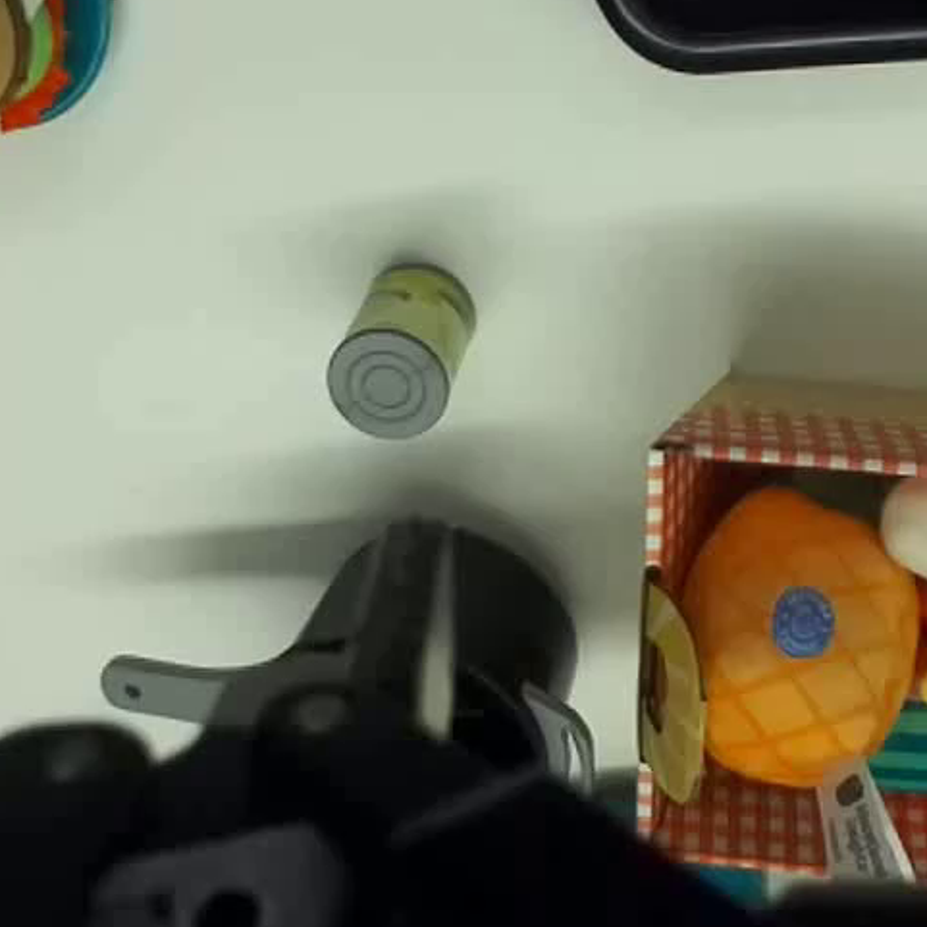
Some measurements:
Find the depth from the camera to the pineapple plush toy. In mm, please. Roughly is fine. Somewhere near 455 millimeters.
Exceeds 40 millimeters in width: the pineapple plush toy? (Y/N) Y
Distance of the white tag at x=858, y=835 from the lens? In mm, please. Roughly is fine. 431 millimeters, roughly.
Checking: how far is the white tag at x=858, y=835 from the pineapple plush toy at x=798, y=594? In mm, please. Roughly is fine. Roughly 75 millimeters in a straight line.
